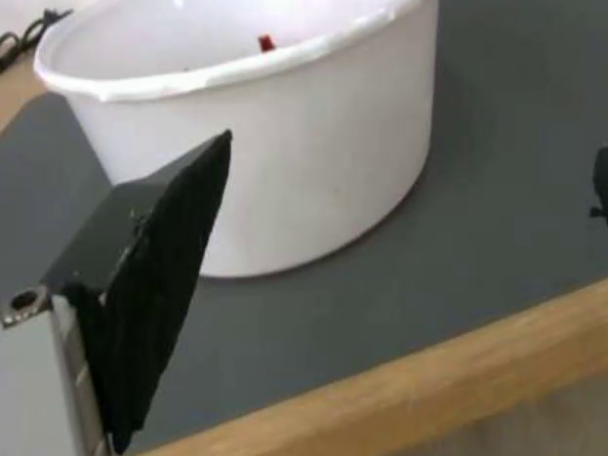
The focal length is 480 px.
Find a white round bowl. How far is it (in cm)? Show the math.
Pixel: (341, 148)
Edge pixels: (108, 177), (436, 21)
Span in the image = sqrt((436 - 108)^2 + (177 - 21)^2) = 363 px
Actual span: about 16.8 cm
Depth = focal length * actual span / span in the image = 480 * 16.8 / 363 = 22.2 cm
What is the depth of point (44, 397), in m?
0.061
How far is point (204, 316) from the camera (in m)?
0.221
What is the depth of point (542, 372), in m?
0.191
